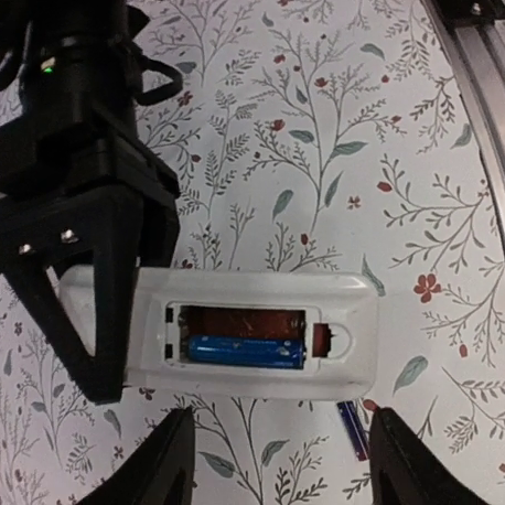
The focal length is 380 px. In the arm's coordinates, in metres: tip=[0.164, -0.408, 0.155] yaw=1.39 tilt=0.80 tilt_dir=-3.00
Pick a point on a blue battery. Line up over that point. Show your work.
Blue battery: pixel (210, 350)
Spot straight below the gripper: (314, 410)
Gap right in the picture ≈ -0.036 m
Gap up in the picture ≈ 0.022 m
Picture right, in the arm's axes = (cos(yaw), sin(yaw)) = (cos(1.39), sin(1.39)) = (0.180, 0.984)
Picture up, in the arm's axes = (-sin(yaw), cos(yaw)) = (-0.984, 0.180)
Move = gap right · picture right + gap up · picture up = -0.036 · (0.180, 0.984) + 0.022 · (-0.984, 0.180) = (-0.028, -0.031) m
Goal = tip + move = (0.164, -0.408) + (-0.028, -0.031) = (0.136, -0.439) m
Length of the move = √((-0.028)² + (-0.031)²) = 0.042 m
Already lined up (within 0.02 m)? 0.042 ≥ 0.02, so no
